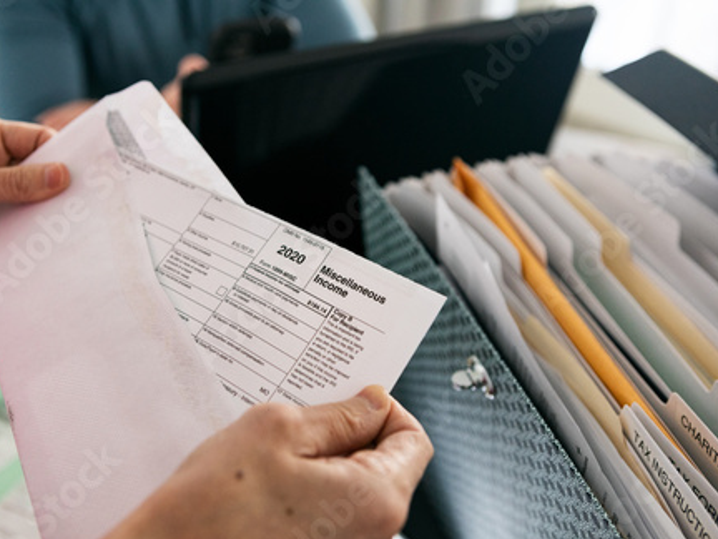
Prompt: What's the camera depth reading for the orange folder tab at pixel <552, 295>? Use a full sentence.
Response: From the viewpoint of this photo, the orange folder tab at pixel <552, 295> is 40 centimetres away.

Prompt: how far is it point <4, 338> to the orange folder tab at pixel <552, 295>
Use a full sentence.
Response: The segment joining point <4, 338> and the orange folder tab at pixel <552, 295> has a length of 34 centimetres.

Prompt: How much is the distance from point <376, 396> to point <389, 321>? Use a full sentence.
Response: The vector from point <376, 396> to point <389, 321> has a length of 4 centimetres.

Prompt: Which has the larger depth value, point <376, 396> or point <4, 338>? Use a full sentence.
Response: Of point <376, 396> and point <4, 338>, the one with the larger depth is point <4, 338>.

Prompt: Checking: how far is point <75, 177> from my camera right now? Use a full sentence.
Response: The image puts point <75, 177> at a depth of 45 centimetres.

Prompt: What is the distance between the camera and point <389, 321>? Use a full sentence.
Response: Seen from the camera, point <389, 321> lies at a depth of 36 centimetres.

